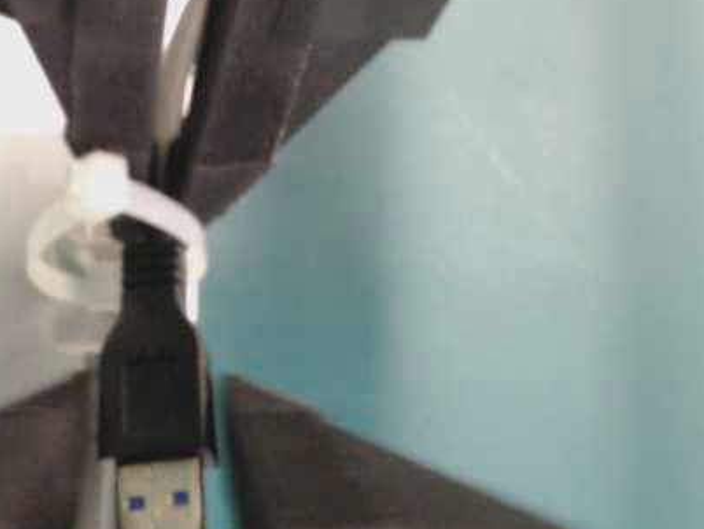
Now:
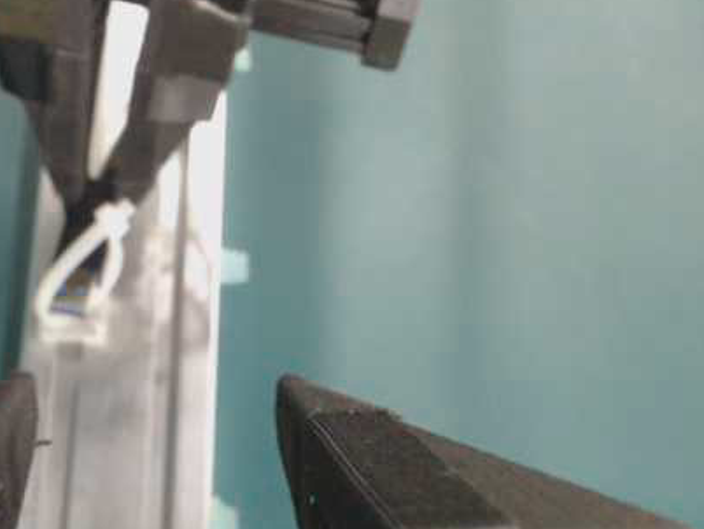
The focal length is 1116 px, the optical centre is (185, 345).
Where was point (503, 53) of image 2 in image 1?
[701, 149]
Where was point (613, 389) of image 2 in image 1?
out of view
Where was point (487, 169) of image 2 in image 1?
[684, 392]
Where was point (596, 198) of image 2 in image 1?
out of view
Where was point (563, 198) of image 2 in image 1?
out of view
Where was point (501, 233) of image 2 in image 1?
out of view
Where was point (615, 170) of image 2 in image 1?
out of view
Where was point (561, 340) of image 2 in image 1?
out of view
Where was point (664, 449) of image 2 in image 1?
out of view
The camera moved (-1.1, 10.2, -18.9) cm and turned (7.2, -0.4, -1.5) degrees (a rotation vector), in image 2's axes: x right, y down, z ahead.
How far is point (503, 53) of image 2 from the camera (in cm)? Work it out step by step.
Match in image 1: (701, 149)
Lens distortion: small
Without the rotation = (701, 149) rotated by (-7.2, 0.4, 1.5) degrees = (707, 304)
Parallax in y = 304 - 53 = 251 px
Pixels from centre = 304 - 345 = -41 px
Depth = (focal length * move down - pixels from centre * move ahead) / parallax = (1116 * 10.2 - (-41) * (-18.9)) / 251 = (11383.2 - 774.9) / 251 = 10608.3 / 251 = 42.3 cm
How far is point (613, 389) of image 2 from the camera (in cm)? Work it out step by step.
Match in image 1: out of view, so can't triangulate
Depth by eye: about 37.0 cm
